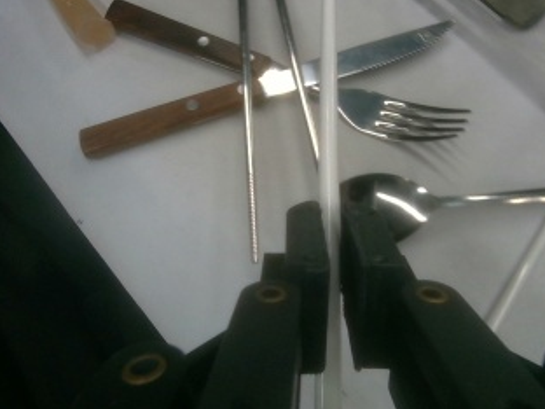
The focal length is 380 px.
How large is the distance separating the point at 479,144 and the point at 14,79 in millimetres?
258

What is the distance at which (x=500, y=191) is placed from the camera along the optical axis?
0.595 ft

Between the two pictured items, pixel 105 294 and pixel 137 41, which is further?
pixel 105 294

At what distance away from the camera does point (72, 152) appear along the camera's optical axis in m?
0.210

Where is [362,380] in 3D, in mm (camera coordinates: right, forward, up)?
(41, 169, -80)

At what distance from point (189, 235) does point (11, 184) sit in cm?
17.9

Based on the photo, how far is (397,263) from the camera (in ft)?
0.238

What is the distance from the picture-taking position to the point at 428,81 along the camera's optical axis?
0.652 feet

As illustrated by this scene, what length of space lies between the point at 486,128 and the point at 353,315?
0.517 feet

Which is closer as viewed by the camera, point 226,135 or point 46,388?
point 226,135

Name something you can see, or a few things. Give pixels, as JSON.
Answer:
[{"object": "white chopstick", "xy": [327, 102]}]

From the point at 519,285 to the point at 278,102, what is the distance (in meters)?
0.150

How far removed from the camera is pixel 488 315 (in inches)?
6.65

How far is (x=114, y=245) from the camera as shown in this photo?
0.641 feet

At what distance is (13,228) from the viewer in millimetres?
272

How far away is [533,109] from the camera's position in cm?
18.9

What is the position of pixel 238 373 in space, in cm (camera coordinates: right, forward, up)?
(-0.4, 5.1, -2.3)

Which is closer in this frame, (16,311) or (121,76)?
(121,76)
